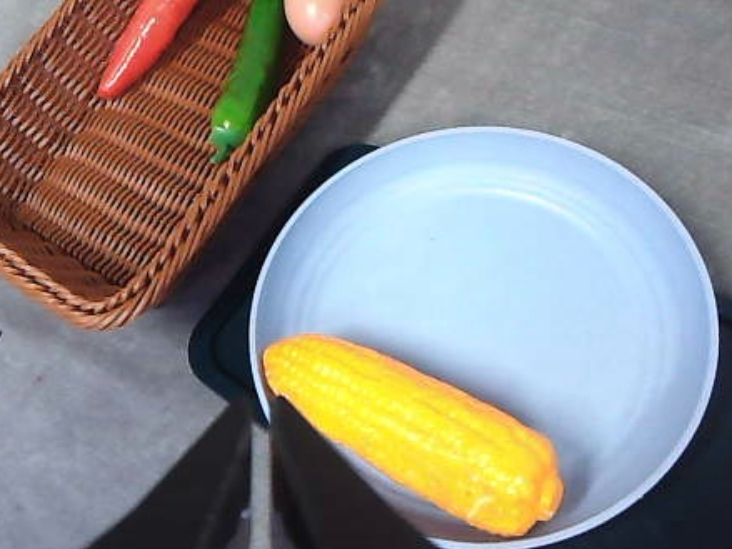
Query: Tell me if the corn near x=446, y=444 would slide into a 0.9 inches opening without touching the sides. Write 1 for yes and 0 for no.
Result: 0
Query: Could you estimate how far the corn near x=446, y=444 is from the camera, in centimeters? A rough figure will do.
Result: 29 centimeters.
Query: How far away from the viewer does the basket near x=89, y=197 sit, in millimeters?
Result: 464 millimeters.
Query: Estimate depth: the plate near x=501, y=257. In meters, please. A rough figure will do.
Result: 0.37 meters.
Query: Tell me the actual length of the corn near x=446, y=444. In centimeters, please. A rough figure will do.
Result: 13 centimeters.
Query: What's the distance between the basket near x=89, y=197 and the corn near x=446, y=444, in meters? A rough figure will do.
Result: 0.27 meters.
